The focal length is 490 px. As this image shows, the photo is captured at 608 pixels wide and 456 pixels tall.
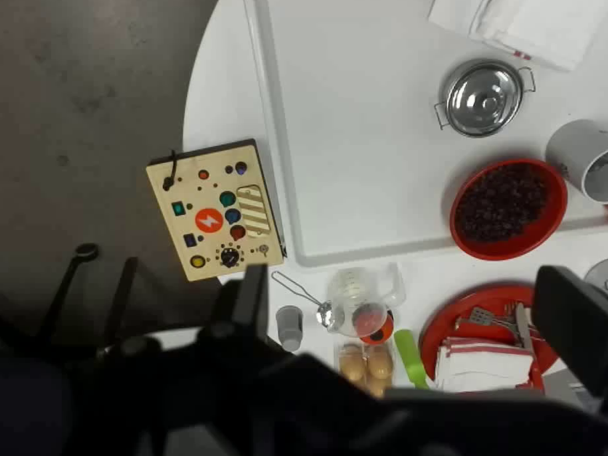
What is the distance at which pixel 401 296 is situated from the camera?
80.8 cm

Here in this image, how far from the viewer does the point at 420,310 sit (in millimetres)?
833

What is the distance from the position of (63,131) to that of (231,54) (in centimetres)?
108.4

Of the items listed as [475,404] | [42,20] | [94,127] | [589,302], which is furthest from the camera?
[94,127]

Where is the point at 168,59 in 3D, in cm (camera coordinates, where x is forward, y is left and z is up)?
(138.8, 38.6, 48.0)

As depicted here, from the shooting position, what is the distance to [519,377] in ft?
2.831

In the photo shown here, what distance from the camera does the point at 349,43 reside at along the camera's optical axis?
0.610 meters

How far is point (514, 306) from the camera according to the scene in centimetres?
83.3

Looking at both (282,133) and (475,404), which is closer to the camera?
(475,404)

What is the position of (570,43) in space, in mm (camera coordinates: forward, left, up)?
(587, -322, 223)

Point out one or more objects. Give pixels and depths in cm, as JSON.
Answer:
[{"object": "folded cloth", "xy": [559, 22], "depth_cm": 57.9}, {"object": "red bowl", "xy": [548, 221], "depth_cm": 69.8}, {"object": "pale wooden board", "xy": [193, 202], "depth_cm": 70.8}, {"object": "green bottle", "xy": [409, 355], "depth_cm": 81.6}, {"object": "shiny steel pot", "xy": [482, 100], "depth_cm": 61.6}, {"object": "red plate", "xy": [444, 320], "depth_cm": 82.3}]

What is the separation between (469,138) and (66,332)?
1776 mm

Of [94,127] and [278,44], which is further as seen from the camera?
[94,127]

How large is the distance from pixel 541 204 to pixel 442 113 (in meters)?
0.200

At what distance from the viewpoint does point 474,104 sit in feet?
2.029

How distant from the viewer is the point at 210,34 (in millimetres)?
606

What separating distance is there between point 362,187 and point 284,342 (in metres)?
0.276

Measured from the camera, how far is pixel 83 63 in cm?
138.5
